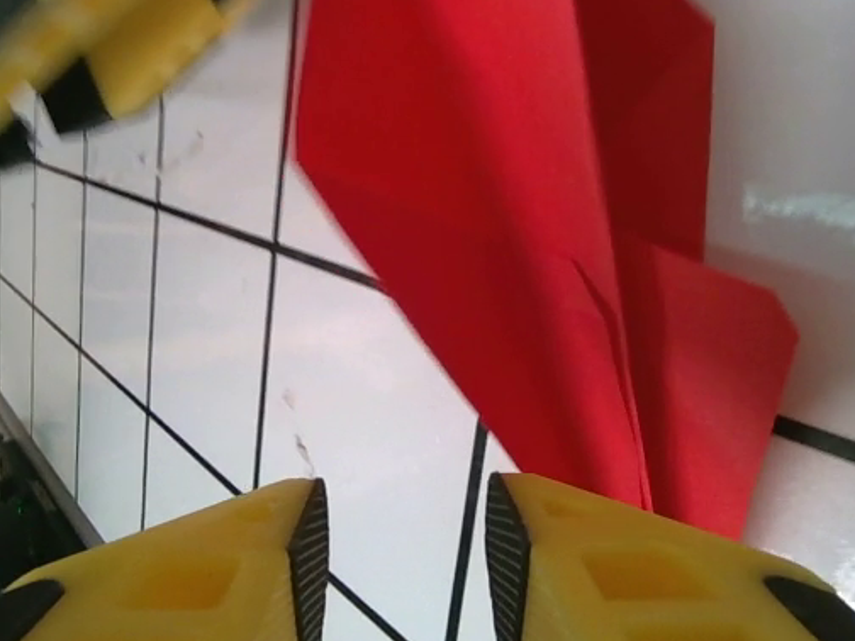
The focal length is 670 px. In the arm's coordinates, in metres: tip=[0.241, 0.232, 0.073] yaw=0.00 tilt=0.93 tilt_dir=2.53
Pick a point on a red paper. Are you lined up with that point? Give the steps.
Red paper: at (504, 121)
Spot straight below the gripper: (628, 435)
Offset right in the picture ≈ -0.023 m
Offset up in the picture ≈ 0.066 m
Picture right, in the arm's axes = (cos(yaw), sin(yaw)) = (cos(0.00), sin(0.00)) = (1.000, 0.000)
Picture up, in the arm's axes = (-sin(yaw), cos(yaw)) = (0.000, 1.000)
Move = offset right * picture right + offset up * picture up = -0.023 * (1.000, 0.000) + 0.066 * (0.000, 1.000) = (-0.023, 0.066) m
Goal = tip + move = (0.241, 0.232) + (-0.023, 0.066) = (0.218, 0.298) m
Length of the move = sqrt((-0.023)^2 + 0.066^2) = 0.070 m
Lined up (within 0.02 m)? 0.070 >= 0.02, so no
